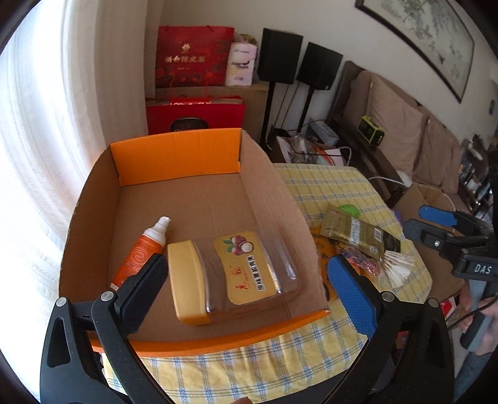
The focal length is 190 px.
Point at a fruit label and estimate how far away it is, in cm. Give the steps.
Position in the image: (230, 270)
Endpoints: (224, 273), (268, 261)
Apparent size = sqrt((268 - 224)^2 + (273 - 261)^2) = 46 px
True size ≈ 4.5 cm
Depth = focal length * true size / apparent size = 190 * 4.5 / 46 = 18.6 cm
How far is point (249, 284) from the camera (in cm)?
17.0
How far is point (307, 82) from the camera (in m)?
0.752
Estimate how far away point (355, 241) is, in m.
0.257
